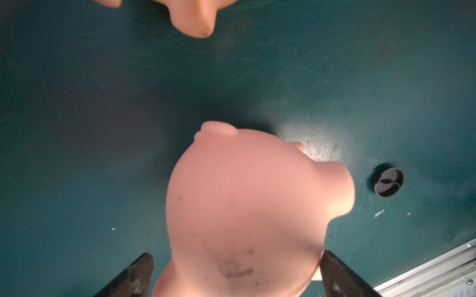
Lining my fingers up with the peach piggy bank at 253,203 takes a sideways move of 9mm right.
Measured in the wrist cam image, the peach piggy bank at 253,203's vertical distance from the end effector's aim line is 31mm up.
